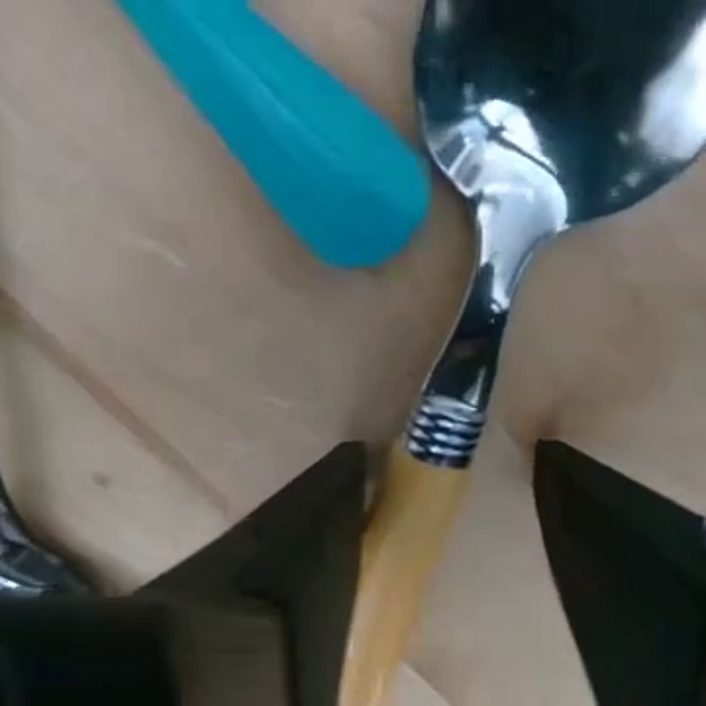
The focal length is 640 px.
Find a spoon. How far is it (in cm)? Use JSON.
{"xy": [577, 91], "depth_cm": 8.3}
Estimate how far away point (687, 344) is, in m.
0.096
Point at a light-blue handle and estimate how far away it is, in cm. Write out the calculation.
Location: (338, 173)
Edge pixels: (231, 149), (323, 69)
Apparent span = sqrt((323 - 231)**2 + (149 - 69)**2) = 122 px
Actual span ~ 1.6 cm
Distance from the camera = focal length * actual span / apparent span = 640 * 1.6 / 122 = 8.4 cm
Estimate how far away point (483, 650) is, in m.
0.122
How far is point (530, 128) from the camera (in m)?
0.085
